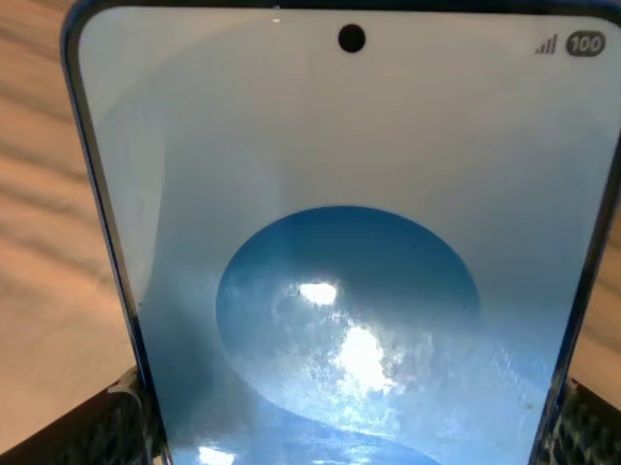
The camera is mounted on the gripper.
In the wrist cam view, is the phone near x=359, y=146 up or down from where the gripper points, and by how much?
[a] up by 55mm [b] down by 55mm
[a]
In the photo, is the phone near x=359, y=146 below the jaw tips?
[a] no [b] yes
[a]
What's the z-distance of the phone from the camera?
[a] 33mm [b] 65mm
[b]
